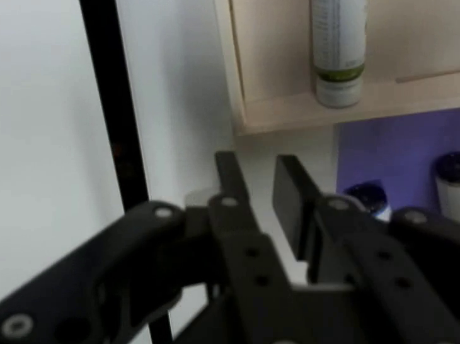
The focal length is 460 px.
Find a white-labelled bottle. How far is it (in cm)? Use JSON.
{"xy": [339, 18], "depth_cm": 21.7}
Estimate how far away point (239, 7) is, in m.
0.228
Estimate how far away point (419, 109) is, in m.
0.235
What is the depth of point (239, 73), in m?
0.248
